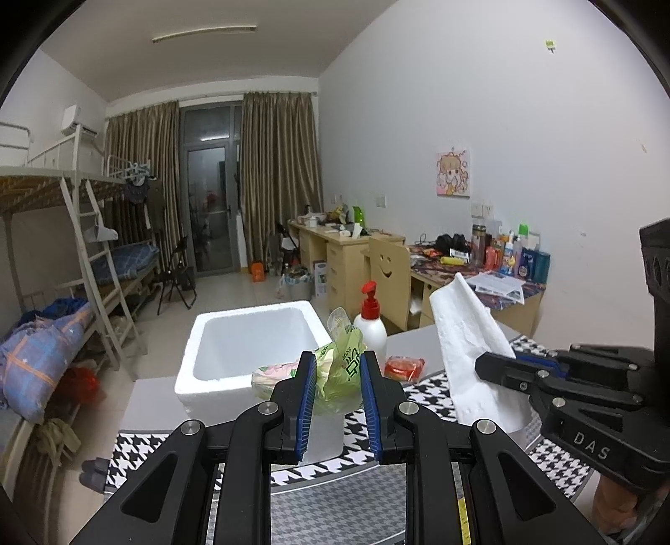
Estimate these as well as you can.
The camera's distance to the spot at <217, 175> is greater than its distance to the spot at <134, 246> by 0.57 m.
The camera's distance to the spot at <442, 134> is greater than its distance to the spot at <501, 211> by 0.24 m.
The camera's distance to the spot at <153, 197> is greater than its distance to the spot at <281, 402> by 2.37 m.
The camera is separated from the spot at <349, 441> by 0.32 m.
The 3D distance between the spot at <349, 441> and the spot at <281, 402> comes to 0.30 m.
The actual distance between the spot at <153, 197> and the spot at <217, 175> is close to 1.06 m.
